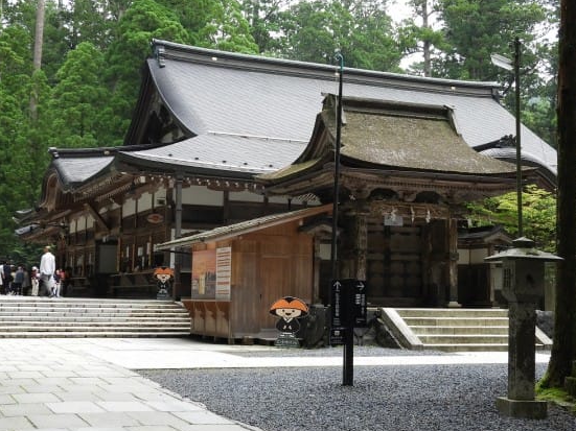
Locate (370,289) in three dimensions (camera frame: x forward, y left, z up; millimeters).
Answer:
(18207, -1974, -1772)

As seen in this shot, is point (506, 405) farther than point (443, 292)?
No

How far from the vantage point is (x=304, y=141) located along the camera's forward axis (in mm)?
24755

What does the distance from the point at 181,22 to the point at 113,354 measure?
2996 cm

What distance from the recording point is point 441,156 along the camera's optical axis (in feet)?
56.3

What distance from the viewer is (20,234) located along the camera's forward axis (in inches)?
1390

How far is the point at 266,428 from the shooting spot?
628 cm

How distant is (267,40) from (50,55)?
13393 millimetres

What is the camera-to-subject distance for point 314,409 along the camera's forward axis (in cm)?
729

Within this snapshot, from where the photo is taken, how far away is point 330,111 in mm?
16696

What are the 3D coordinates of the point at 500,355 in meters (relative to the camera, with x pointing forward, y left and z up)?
(14.47, -4.04, -2.67)

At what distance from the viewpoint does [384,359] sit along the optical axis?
1274cm

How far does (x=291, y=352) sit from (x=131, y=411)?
760 cm

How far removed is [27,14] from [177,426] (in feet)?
143

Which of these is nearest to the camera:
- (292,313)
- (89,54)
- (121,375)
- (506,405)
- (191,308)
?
(506,405)

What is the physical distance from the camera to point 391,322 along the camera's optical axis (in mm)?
15604

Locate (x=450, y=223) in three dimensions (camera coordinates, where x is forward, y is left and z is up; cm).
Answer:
(1771, -378, -19)

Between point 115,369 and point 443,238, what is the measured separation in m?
10.2

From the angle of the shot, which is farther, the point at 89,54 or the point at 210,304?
the point at 89,54

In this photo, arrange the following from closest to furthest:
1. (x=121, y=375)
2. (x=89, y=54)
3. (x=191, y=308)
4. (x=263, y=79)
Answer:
(x=121, y=375), (x=191, y=308), (x=263, y=79), (x=89, y=54)

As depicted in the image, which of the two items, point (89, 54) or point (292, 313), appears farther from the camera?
point (89, 54)

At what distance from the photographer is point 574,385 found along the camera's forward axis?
7981mm

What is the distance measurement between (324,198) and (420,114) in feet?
11.0
